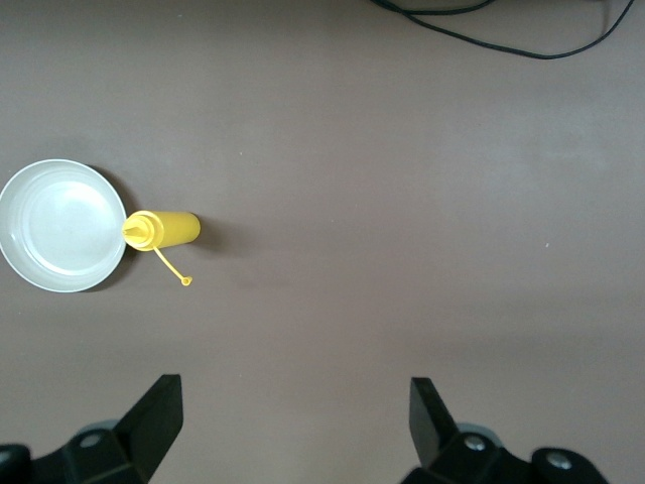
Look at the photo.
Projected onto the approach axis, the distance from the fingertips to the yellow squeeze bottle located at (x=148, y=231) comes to 29.2 centimeters.
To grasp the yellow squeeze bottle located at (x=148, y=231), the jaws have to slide left.
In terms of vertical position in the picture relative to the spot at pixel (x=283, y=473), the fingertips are further up.
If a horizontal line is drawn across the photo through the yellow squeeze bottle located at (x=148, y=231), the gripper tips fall below it.
